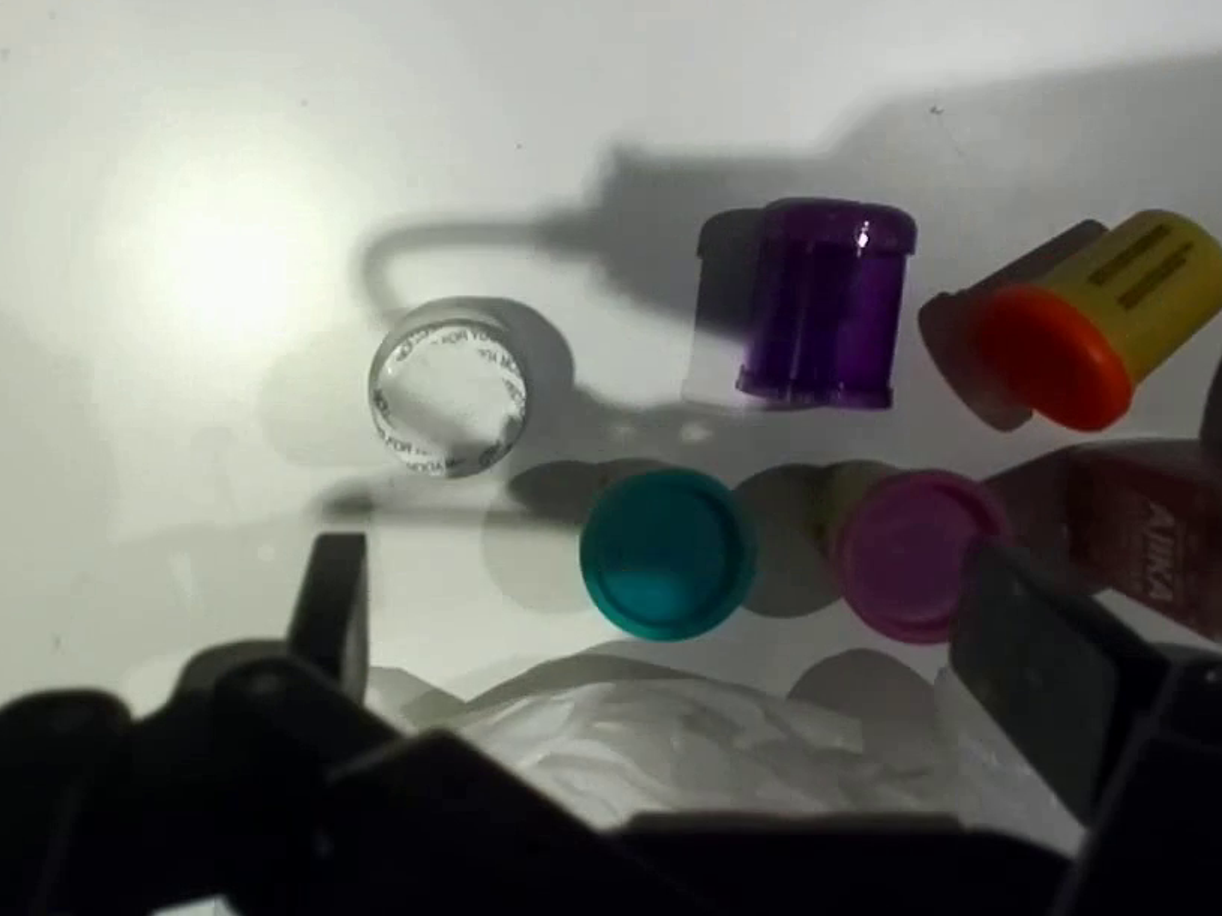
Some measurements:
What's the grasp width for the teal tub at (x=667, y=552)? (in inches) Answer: 1.9 in
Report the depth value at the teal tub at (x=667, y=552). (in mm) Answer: 320 mm
